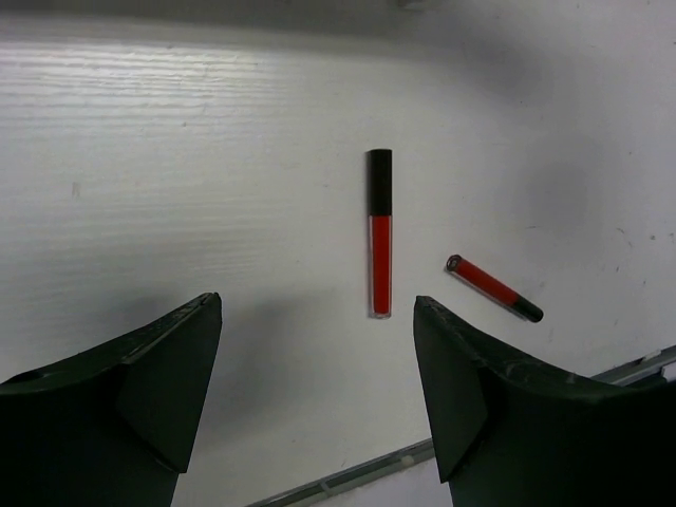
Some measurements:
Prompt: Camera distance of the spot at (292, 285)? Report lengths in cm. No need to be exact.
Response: ~24 cm.

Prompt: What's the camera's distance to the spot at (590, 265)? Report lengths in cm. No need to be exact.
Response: ~36 cm.

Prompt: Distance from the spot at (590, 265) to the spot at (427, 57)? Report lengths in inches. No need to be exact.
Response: ~9 in.

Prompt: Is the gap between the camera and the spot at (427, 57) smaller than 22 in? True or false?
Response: True.

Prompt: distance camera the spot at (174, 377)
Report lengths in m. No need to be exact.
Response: ~0.11 m.

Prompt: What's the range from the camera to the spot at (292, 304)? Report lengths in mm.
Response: ~245 mm.

